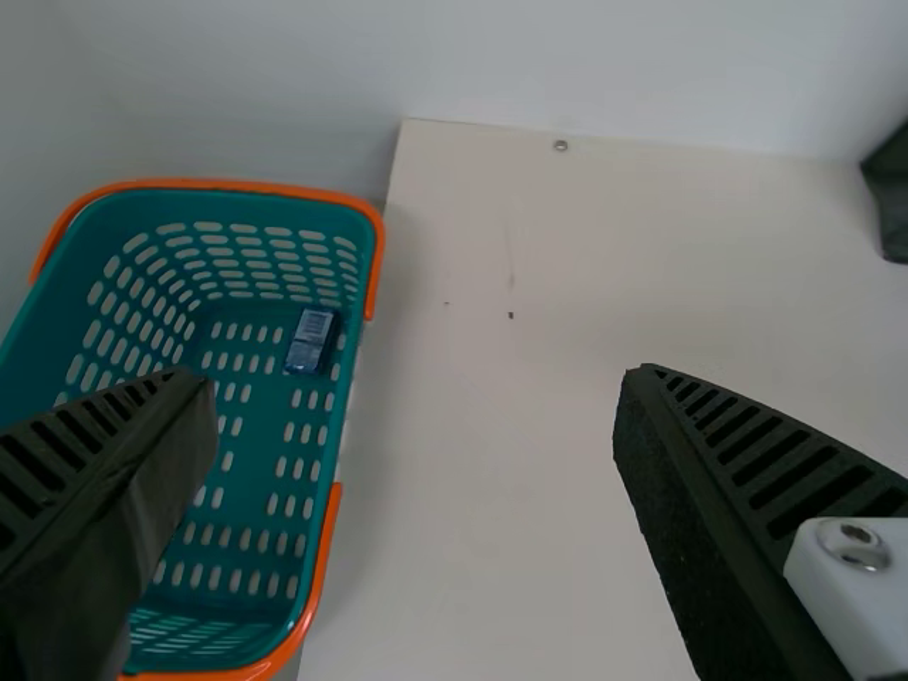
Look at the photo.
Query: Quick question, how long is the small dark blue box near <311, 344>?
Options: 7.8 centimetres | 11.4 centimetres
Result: 7.8 centimetres
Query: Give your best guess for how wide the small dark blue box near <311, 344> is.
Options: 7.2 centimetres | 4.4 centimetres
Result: 4.4 centimetres
